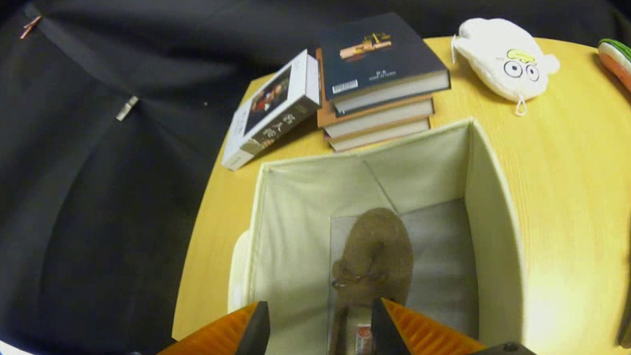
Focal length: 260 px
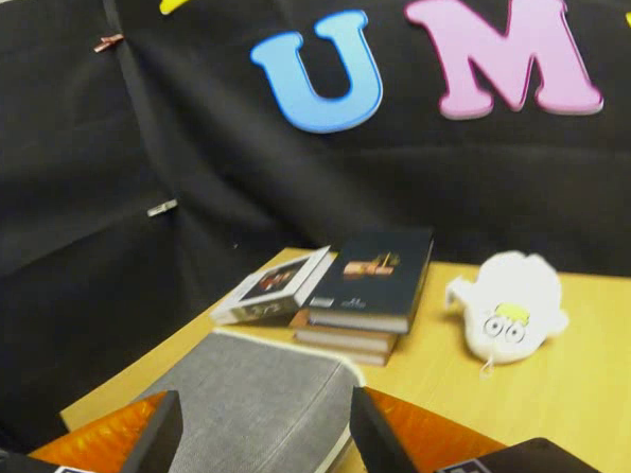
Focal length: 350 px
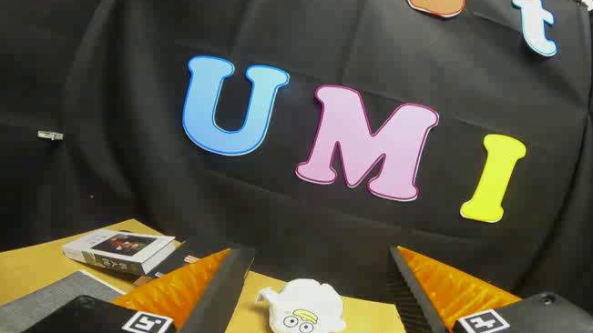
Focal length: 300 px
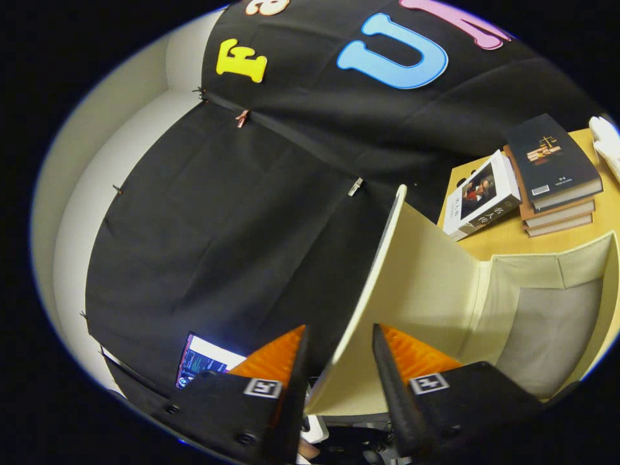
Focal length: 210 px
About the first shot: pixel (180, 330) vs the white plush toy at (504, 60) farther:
Pixel (180, 330)
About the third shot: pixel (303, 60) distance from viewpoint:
84.3 centimetres
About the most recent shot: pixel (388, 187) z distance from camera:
97.5 centimetres
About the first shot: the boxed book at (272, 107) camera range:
45.5 centimetres
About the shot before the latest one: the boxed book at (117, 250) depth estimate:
59.0 centimetres
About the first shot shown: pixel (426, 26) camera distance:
54.7 centimetres
